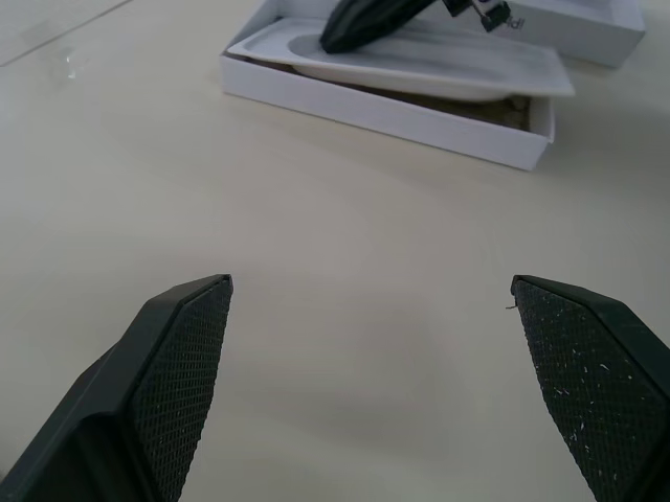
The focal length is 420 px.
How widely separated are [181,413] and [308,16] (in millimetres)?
281

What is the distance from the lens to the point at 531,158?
0.227 meters

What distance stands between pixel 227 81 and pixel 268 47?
32mm

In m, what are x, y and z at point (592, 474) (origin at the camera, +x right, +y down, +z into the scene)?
(0.045, 0.039, 0.071)

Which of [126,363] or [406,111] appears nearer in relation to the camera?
[126,363]

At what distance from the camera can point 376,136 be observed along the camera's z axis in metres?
0.243

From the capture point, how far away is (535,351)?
0.308 ft

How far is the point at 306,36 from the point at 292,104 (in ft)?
0.165

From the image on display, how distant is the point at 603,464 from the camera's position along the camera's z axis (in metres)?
0.068

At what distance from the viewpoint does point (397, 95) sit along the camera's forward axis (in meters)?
0.246

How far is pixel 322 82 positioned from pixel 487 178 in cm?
10.6

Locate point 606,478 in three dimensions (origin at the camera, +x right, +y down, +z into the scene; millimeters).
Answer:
(45, 37, 67)

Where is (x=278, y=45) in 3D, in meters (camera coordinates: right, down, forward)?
(-0.033, -0.125, 0.247)

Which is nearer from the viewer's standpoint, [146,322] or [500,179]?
[146,322]

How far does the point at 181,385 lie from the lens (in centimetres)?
7.1

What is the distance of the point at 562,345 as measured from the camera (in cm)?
8.2

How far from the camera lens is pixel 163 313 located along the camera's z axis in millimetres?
71

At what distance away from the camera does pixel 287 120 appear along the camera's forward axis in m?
0.244

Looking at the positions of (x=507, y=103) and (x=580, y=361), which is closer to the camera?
(x=580, y=361)

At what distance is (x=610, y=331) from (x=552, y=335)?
0.062 ft

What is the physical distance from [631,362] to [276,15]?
294 millimetres
